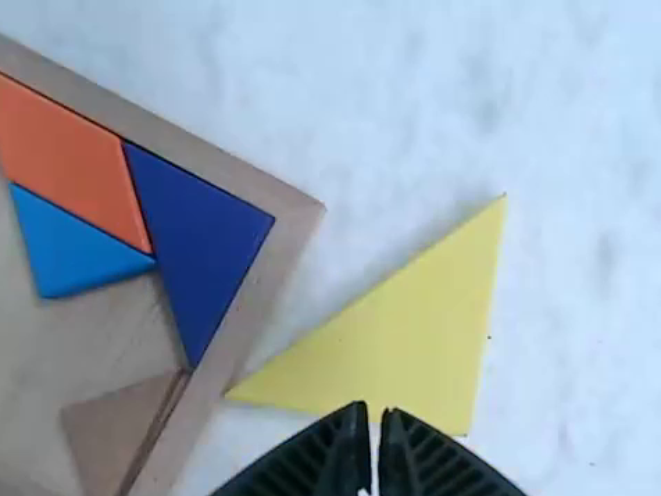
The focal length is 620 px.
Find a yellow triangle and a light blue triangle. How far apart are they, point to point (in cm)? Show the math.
Yellow triangle: at (403, 348), depth ≈ 17.4 cm
Light blue triangle: at (75, 257), depth ≈ 17.6 cm
Difference across the image ≈ 9.5 cm
Depth difference = 17.6 - 17.4 = 0.2 cm
Distance = sqrt(difference across the image^2 + depth difference^2) = sqrt(9.5^2 + 0.2^2) = 9.5 cm
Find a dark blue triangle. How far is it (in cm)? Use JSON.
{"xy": [208, 235], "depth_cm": 17.3}
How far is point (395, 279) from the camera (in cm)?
17.4
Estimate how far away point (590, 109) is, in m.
0.176
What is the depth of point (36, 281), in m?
0.178
